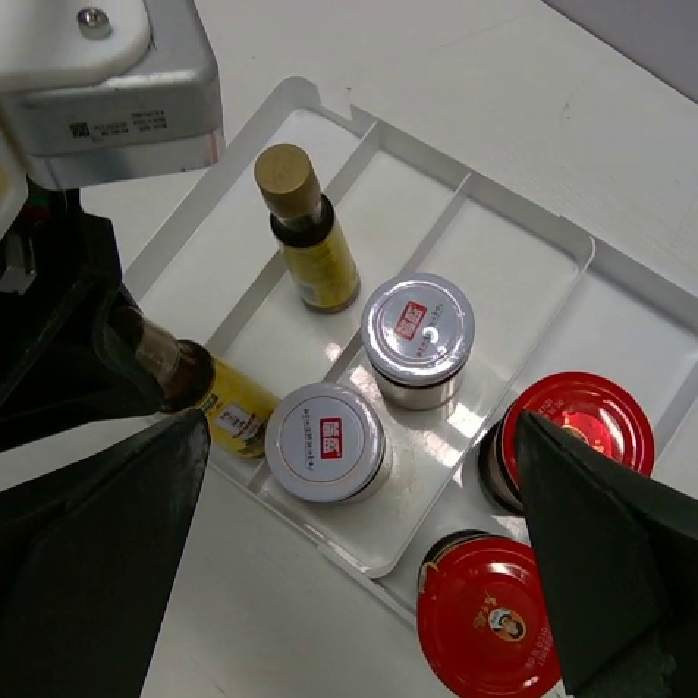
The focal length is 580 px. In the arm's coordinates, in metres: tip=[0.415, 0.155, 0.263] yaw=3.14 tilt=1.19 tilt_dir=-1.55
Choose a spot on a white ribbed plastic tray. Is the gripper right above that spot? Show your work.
White ribbed plastic tray: pixel (562, 301)
Where the gripper would land: (392, 492)
Offset right in the image ≈ 0.118 m
Offset up in the image ≈ 0.129 m
Image right, in the arm's axes = (cos(yaw), sin(yaw)) = (cos(3.14), sin(3.14)) = (-1.000, 0.002)
Image up, in the arm's axes = (-sin(yaw), cos(yaw)) = (-0.002, -1.000)
Move = offset right × image right + offset up × image up = 0.118 × (-1.000, 0.002) + 0.129 × (-0.002, -1.000) = (-0.118, -0.129) m
Target = tip + move = (0.415, 0.155) + (-0.118, -0.129) = (0.297, 0.026) m
Distance to move = √((-0.118)² + (-0.129)²) = 0.175 m
Lined up (within 0.02 m)? 0.175 ≥ 0.02, so no
